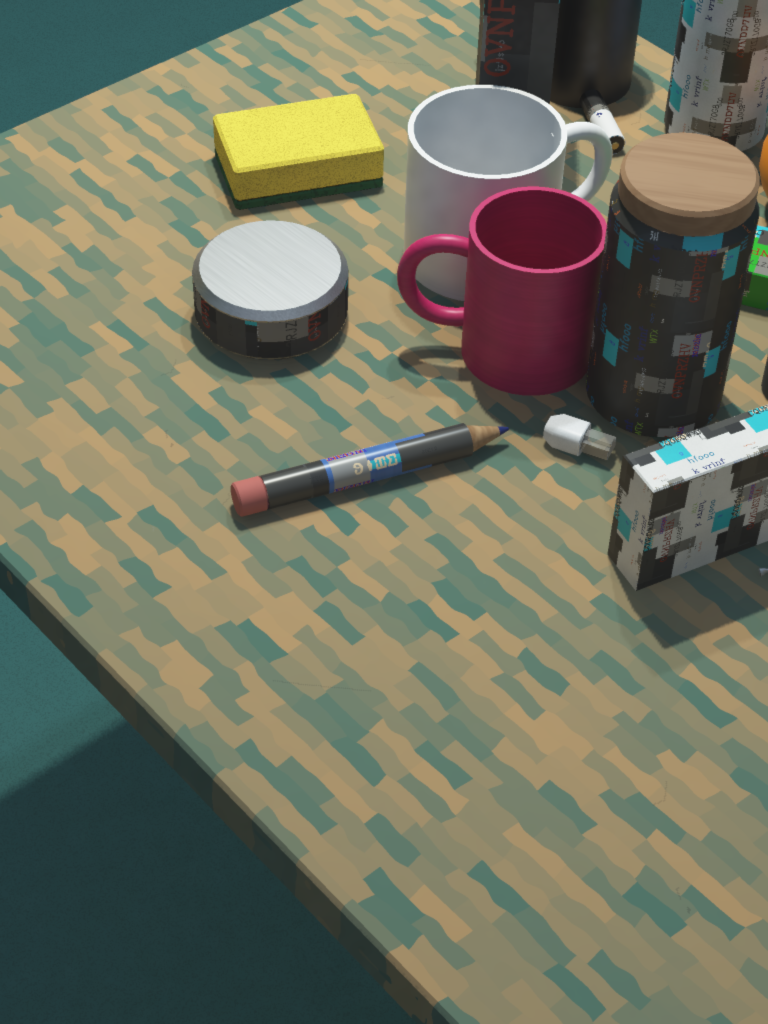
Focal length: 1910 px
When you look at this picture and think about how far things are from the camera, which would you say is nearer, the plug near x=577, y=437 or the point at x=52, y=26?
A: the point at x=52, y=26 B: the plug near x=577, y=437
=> B
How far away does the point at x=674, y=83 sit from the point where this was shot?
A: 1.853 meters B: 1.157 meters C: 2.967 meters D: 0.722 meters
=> B
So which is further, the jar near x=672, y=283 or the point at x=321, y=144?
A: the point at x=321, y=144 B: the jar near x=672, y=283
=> A
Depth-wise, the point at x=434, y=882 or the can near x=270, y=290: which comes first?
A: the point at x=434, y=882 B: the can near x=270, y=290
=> A
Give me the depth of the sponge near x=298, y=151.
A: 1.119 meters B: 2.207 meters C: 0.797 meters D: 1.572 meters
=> A
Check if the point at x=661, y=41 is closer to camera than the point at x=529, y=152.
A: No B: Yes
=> A
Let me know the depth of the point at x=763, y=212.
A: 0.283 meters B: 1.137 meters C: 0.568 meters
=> B
